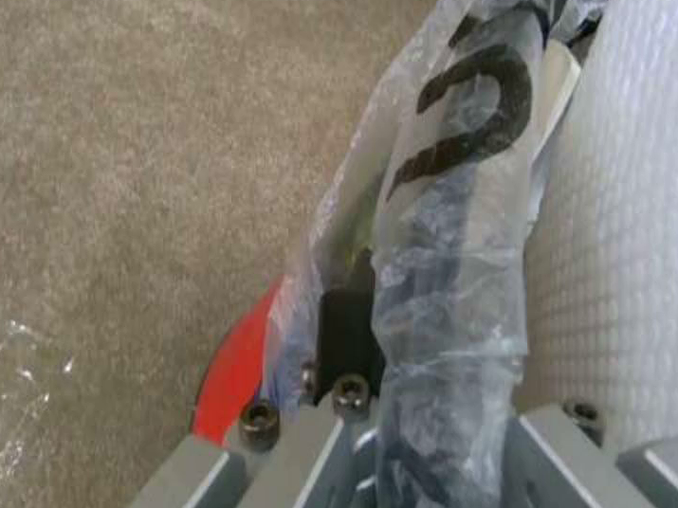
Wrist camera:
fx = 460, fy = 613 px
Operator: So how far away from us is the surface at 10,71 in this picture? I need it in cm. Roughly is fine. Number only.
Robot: 40
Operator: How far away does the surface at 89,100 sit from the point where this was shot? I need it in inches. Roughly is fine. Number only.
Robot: 17
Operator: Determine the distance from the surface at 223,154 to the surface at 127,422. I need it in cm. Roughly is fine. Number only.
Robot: 21
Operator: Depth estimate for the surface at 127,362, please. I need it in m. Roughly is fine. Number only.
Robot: 0.35
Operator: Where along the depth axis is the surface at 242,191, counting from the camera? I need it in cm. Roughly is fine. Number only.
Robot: 44
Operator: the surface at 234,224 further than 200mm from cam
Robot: Yes
